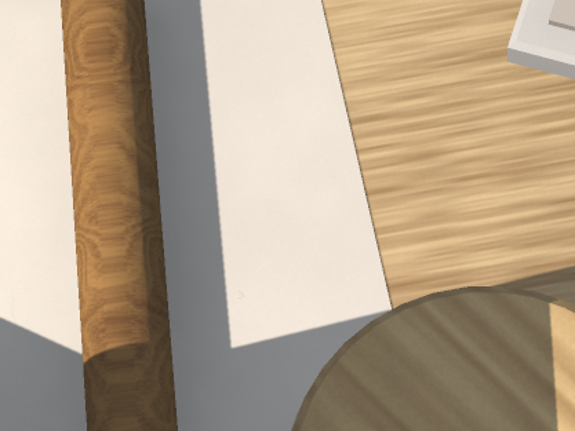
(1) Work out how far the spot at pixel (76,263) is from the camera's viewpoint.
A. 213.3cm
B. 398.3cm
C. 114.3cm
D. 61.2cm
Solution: D. 61.2cm
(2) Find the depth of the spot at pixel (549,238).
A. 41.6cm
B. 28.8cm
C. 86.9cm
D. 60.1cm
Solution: D. 60.1cm
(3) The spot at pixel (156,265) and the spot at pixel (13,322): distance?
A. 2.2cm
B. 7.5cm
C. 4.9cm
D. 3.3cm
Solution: C. 4.9cm
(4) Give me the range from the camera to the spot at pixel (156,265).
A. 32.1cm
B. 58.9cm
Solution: B. 58.9cm
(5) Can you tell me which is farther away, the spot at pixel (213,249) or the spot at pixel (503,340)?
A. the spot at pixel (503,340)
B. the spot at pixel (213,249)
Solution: B. the spot at pixel (213,249)
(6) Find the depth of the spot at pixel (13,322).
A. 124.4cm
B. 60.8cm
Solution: B. 60.8cm
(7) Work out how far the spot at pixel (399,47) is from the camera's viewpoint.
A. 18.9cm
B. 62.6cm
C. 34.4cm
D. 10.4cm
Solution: B. 62.6cm
